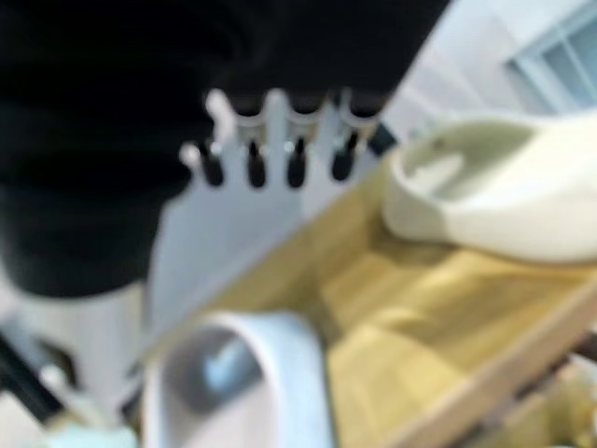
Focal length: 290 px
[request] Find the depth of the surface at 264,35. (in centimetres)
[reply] 7.8 cm.
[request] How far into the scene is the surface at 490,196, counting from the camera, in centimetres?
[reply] 19.6 cm.
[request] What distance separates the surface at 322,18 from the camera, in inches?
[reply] 3.1 in.
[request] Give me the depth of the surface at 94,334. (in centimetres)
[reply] 13.7 cm.
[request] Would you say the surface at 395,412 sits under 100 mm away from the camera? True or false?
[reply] False.
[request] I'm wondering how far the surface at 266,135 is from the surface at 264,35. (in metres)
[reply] 0.057 m.
